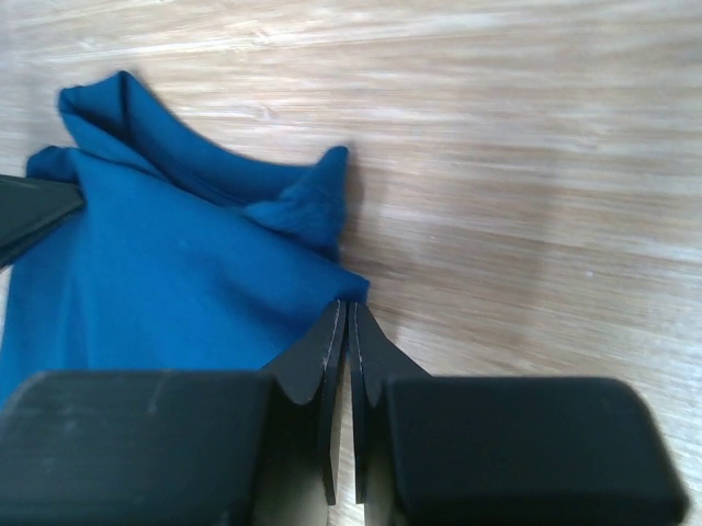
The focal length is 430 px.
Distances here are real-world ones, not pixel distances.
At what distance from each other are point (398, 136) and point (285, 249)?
0.06 m

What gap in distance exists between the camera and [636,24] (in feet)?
0.37

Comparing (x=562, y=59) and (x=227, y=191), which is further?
(x=227, y=191)

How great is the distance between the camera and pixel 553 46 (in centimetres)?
12.3

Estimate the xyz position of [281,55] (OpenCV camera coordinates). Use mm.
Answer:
(-28, -82, 170)

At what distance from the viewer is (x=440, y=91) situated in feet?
0.46

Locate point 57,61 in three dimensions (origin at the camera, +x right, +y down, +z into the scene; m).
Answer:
(-0.171, -0.117, 0.247)

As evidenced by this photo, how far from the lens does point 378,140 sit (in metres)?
0.15

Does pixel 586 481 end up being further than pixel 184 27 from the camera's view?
No

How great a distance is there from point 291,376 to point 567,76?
113 mm

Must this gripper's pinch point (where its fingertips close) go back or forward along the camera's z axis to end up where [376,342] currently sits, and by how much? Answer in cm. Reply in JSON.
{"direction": "back", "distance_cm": 4.5}

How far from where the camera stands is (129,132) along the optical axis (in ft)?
0.70

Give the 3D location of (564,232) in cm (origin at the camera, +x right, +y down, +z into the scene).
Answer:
(6.4, -0.9, 12.9)

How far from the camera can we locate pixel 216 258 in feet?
0.61

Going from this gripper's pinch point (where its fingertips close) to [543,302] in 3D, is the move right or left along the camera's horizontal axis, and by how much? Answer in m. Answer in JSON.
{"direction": "right", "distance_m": 0.063}

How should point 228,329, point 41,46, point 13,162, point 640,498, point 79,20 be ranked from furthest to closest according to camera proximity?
point 13,162, point 41,46, point 79,20, point 228,329, point 640,498

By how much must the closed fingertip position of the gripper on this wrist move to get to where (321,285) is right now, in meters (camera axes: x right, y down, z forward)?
(-0.009, -0.009, 0.015)

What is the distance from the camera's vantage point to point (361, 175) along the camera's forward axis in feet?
0.53

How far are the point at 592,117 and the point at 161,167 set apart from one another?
18.1 cm

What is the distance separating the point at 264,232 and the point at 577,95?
0.12 metres

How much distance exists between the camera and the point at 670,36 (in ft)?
0.36

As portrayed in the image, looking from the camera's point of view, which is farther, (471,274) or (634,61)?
(471,274)

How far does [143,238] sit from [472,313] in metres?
0.16

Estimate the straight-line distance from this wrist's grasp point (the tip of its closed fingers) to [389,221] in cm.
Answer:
3.8

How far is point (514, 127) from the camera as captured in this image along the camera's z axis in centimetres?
13.1

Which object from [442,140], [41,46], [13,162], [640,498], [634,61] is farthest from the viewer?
[13,162]

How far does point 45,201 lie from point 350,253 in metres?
0.17
